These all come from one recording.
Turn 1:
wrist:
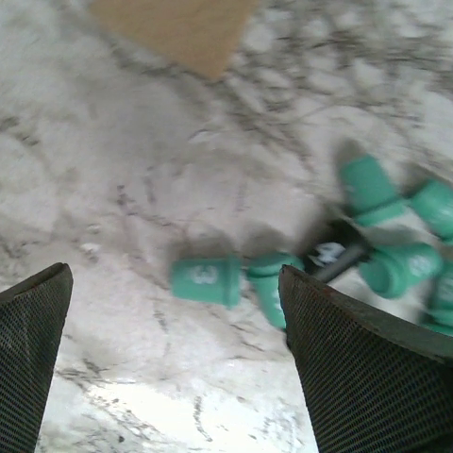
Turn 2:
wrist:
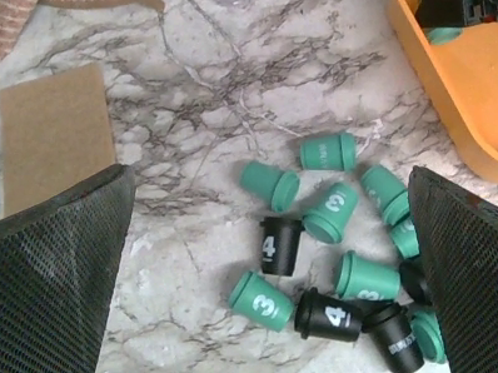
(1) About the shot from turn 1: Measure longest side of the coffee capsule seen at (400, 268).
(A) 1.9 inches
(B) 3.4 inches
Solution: A
